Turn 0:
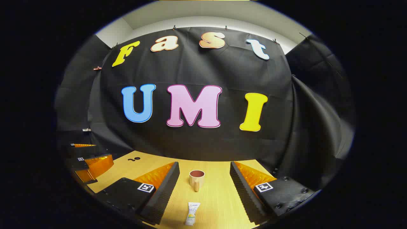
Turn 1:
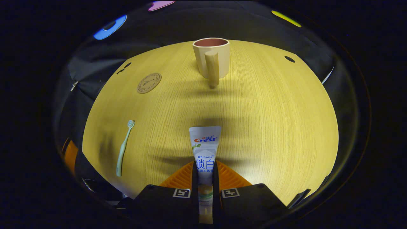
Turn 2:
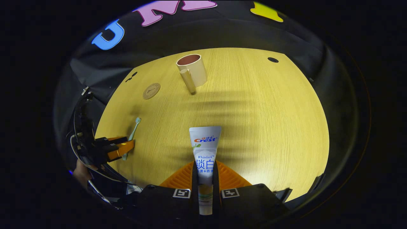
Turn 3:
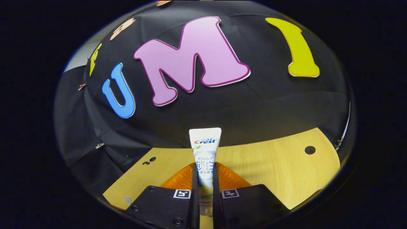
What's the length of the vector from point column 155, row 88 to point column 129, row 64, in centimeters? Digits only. 19.9
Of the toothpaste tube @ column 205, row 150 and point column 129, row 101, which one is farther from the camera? point column 129, row 101
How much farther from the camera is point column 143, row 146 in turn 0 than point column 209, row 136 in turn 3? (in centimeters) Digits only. 59.8
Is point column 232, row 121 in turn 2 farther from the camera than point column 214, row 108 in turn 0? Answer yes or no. no
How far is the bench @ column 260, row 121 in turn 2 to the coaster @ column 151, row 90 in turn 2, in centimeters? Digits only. 41.3
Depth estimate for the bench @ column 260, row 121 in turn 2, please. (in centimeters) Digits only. 22.5
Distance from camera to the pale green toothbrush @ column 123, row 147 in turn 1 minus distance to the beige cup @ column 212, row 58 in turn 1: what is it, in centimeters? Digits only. 5.0
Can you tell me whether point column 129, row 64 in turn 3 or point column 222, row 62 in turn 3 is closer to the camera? point column 222, row 62 in turn 3
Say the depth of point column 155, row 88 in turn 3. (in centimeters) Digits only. 33.2
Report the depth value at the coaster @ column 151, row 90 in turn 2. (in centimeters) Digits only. 37.7
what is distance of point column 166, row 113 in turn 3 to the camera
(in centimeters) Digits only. 40.0
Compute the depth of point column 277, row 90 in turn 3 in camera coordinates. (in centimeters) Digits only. 25.6
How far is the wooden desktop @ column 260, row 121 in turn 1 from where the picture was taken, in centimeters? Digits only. 17.5
